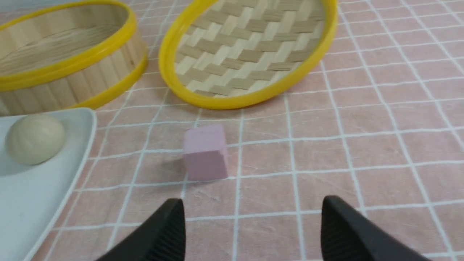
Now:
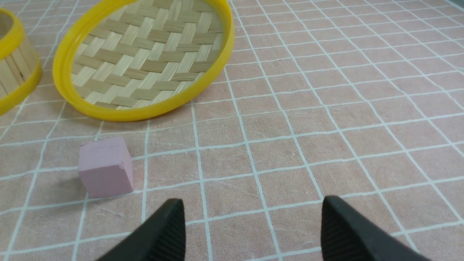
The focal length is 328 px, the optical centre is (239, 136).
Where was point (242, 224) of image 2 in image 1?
hidden
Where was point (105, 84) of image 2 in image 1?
[204, 73]
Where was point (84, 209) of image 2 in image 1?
[183, 190]
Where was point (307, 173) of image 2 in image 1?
[411, 173]
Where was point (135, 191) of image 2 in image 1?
[229, 177]
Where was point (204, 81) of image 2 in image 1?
[301, 71]
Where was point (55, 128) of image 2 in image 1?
[159, 113]
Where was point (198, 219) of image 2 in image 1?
[290, 211]
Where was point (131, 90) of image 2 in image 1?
[228, 79]
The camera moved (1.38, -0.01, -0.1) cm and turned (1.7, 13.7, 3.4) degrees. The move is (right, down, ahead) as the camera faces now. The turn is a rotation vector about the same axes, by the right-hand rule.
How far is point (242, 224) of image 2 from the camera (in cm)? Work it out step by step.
Match in image 1: hidden, so can't triangulate
Depth by eye ≈ 25.3 cm
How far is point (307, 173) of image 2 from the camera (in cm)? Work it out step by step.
Match in image 1: (411, 173)
Lens distortion: small
Corrected for the turn = (411, 173) rotated by (-1.7, -13.7, -3.4) degrees = (323, 172)
Disparity in x = 323 - 307 = 16 px
Pixels from centre = 323 - 239 = 84 px
Depth = (focal length · move right - pixels from centre · move ahead) / disparity = (328 · 1.38 - 84 · (-0.1)) / 16 = (452.64 - (-8.4)) / 16 = 461.04 / 16 = 28.8 cm
